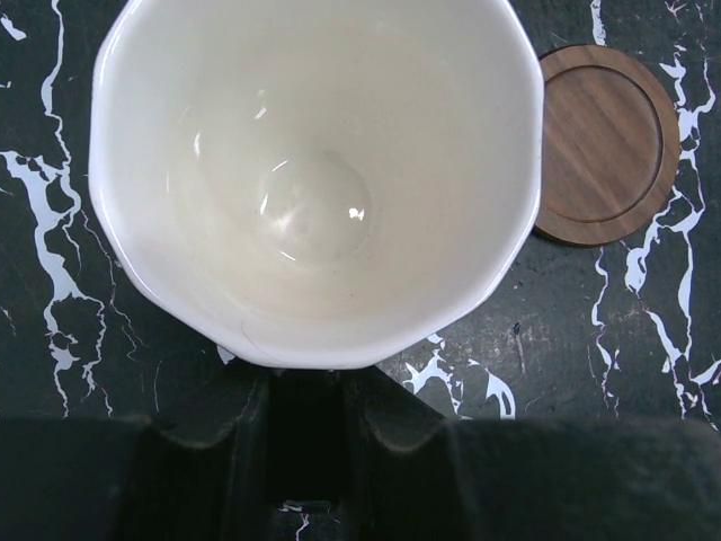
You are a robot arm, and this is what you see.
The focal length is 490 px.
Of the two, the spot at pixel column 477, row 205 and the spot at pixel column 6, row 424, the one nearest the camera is the spot at pixel column 6, row 424.
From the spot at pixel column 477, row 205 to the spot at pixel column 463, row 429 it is 6.4cm.
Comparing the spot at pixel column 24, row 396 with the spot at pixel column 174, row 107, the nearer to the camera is the spot at pixel column 174, row 107.
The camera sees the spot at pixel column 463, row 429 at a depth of 4.1cm.
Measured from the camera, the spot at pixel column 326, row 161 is 12.4cm away.
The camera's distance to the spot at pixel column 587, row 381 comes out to 23.8cm.
